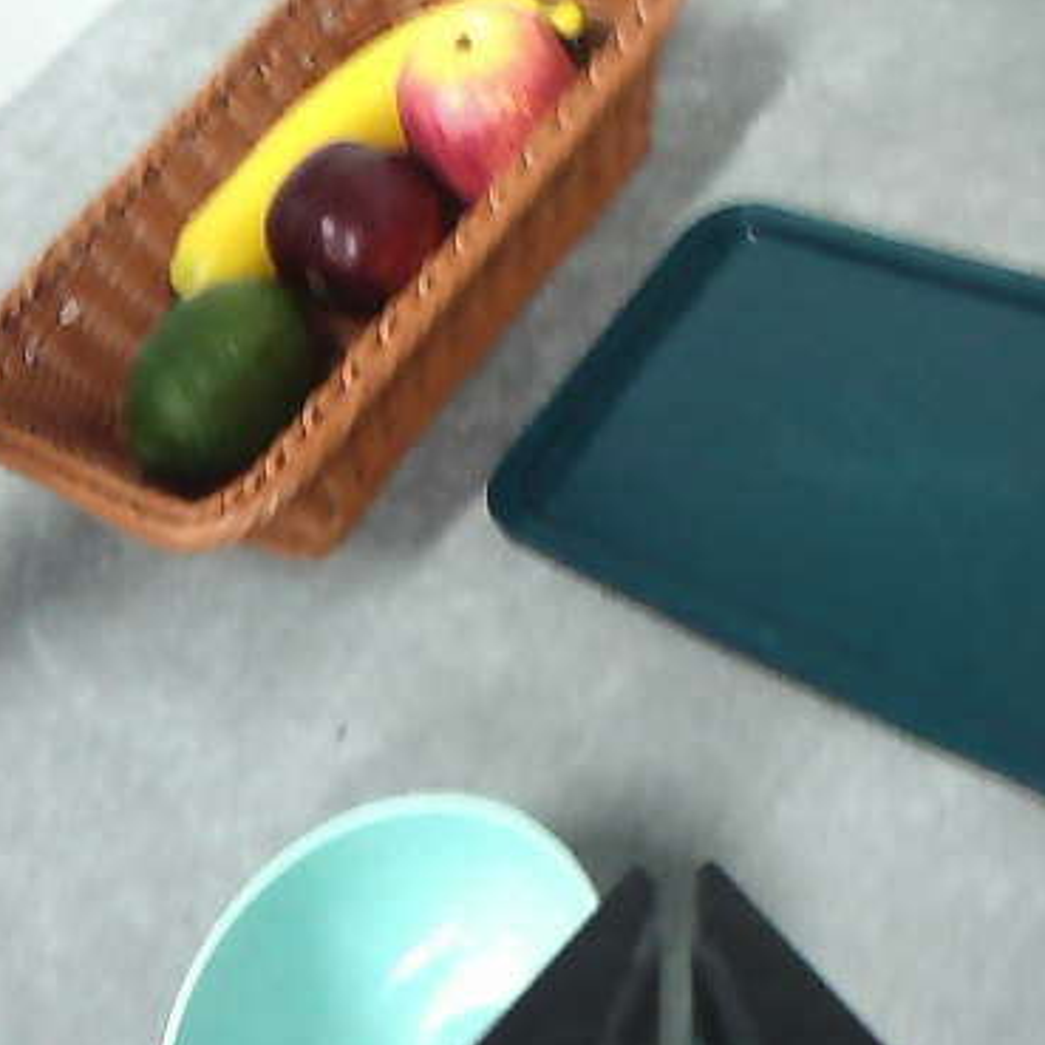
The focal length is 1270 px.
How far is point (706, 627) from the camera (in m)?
0.39
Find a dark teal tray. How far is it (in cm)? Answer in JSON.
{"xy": [986, 508], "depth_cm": 38.5}
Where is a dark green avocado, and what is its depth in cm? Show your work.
Position in the image: (216, 378)
Edges: (137, 460), (299, 298)
Span in pixels = √((299 - 137)² + (460 - 298)²) = 229 px
Physical span ≈ 8.3 cm
Depth = focal length · physical span / span in pixels = 1270 · 8.3 / 229 = 46.0 cm
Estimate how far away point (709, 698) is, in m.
0.38
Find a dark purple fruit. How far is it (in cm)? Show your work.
Position in the image: (355, 225)
Edges: (298, 289), (411, 155)
Span in pixels = √((411 - 298)² + (289 - 155)²) = 175 px
Physical span ≈ 6.6 cm
Depth = focal length · physical span / span in pixels = 1270 · 6.6 / 175 = 47.9 cm
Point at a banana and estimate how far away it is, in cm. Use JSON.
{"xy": [298, 157], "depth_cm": 50.8}
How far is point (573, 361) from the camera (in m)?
0.48
